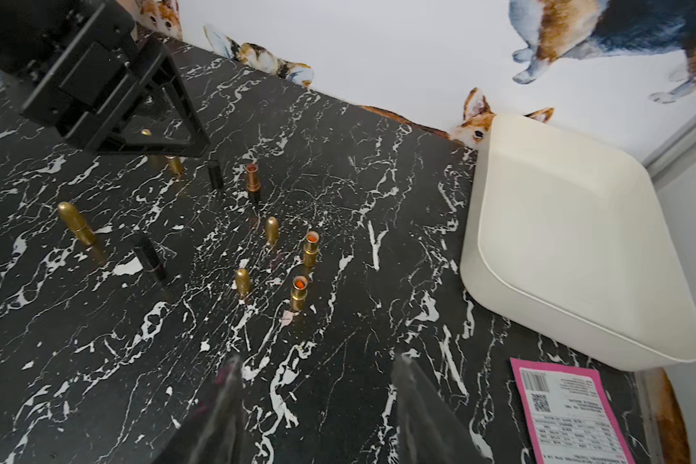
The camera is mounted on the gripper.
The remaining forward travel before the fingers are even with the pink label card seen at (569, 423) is 5.9 inches.
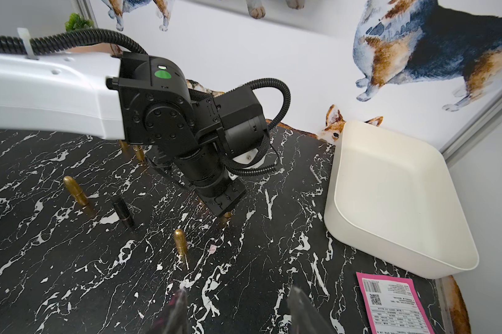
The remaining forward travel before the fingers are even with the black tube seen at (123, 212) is 9.9 inches.
